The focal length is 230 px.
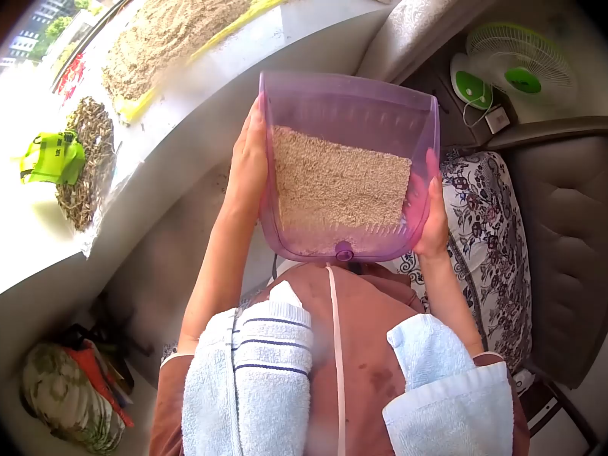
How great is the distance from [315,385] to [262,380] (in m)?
0.046

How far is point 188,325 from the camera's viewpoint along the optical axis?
262mm

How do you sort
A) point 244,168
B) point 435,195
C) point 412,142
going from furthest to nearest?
1. point 412,142
2. point 435,195
3. point 244,168

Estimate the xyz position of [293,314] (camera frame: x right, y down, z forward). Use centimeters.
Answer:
(-0.9, 7.7, 19.8)

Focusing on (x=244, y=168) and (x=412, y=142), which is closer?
(x=244, y=168)

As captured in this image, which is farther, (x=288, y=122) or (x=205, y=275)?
(x=288, y=122)

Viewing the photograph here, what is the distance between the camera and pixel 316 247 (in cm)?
34.5

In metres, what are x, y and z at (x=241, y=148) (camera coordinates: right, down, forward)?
(-0.072, -0.092, 0.253)

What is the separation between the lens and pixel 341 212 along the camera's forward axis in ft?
1.139

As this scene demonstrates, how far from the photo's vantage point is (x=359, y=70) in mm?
893

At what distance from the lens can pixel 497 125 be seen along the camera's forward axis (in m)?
0.683

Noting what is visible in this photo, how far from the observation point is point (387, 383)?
5.84 inches

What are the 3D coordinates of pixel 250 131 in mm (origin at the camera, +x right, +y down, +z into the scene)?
(-63, -113, 252)

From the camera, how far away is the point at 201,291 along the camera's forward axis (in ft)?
0.867

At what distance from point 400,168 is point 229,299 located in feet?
1.033

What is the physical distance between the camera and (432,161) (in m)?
0.290

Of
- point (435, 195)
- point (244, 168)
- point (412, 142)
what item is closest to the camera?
point (244, 168)

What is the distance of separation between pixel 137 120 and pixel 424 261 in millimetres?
816

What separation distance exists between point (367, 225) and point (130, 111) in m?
0.750

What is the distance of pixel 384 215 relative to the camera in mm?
353

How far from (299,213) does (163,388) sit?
11.70 inches

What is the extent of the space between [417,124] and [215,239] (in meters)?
0.324

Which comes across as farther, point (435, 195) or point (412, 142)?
point (412, 142)
